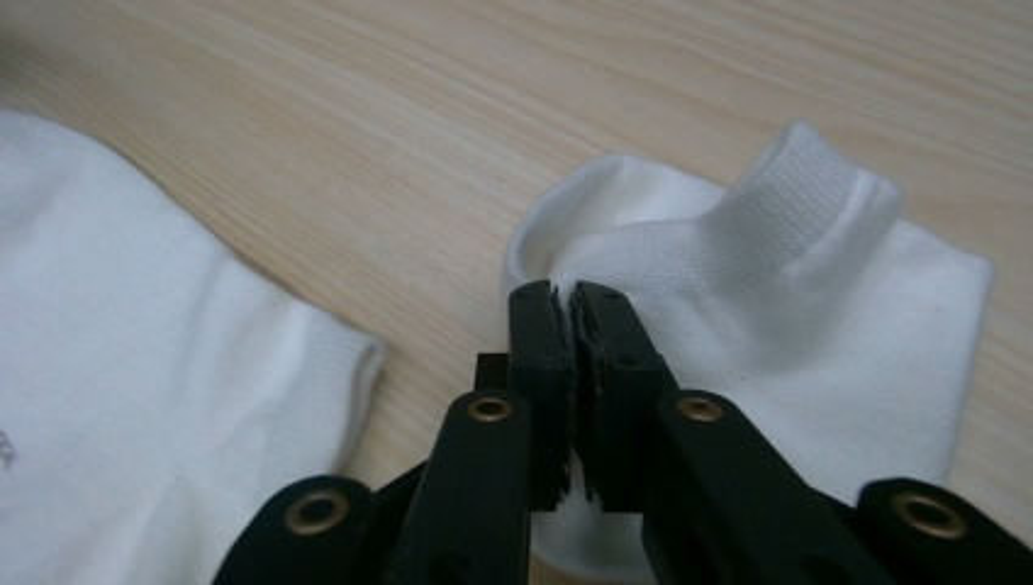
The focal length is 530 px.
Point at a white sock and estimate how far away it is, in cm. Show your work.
Location: (807, 303)
Opposite edges: (586, 164), (961, 401)
Size in pixels = sqrt((961 - 586)**2 + (401 - 164)**2) = 444 px
True size ~ 8.3 cm
Depth = focal length * true size / size in pixels = 530 * 8.3 / 444 = 9.9 cm
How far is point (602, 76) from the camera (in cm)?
15.3
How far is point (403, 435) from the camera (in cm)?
11.2
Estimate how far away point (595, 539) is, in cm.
8.5
